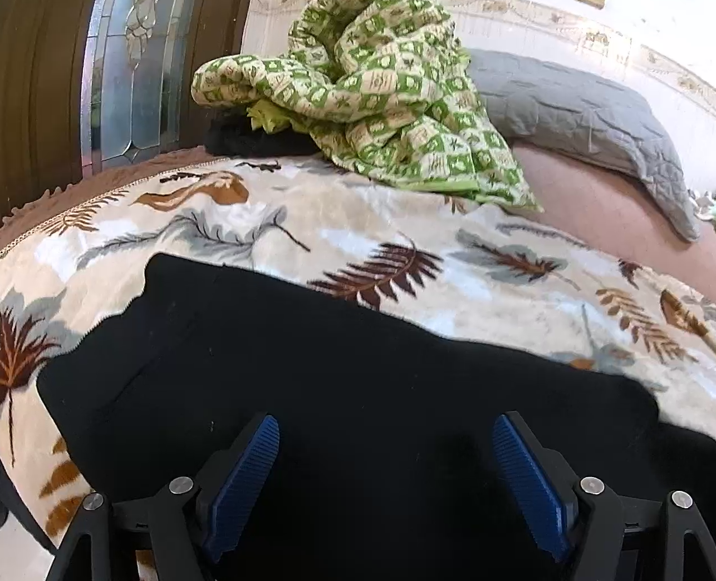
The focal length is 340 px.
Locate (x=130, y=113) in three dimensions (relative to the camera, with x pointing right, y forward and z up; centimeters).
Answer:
(-71.1, 78.4, 56.6)

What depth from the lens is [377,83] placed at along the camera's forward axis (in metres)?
0.488

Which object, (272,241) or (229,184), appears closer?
(272,241)

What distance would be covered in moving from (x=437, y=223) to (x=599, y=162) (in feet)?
1.568

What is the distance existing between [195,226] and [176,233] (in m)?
0.025

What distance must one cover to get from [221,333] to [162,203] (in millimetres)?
310

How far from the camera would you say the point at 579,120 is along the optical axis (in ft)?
1.810

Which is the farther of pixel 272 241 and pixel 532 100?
pixel 532 100

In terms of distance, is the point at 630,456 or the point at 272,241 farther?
the point at 272,241

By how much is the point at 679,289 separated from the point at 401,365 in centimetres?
54.2

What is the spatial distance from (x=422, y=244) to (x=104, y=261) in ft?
1.036

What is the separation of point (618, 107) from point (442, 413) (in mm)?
840

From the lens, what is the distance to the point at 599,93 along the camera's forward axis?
1.856ft

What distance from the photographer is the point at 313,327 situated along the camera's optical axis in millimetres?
166

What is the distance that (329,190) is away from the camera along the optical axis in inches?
13.26

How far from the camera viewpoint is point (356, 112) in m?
0.531

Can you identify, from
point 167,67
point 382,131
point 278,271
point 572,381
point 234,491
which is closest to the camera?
point 234,491

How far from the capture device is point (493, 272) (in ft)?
1.099

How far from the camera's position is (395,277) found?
0.949ft

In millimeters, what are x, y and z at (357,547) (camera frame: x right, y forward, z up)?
(-2, 88, -82)

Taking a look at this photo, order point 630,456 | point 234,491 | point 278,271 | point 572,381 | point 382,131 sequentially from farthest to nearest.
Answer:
point 382,131, point 278,271, point 572,381, point 630,456, point 234,491

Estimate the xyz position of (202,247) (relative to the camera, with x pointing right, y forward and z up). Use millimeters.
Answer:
(-135, 275, 40)

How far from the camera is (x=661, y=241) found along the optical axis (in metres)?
0.510
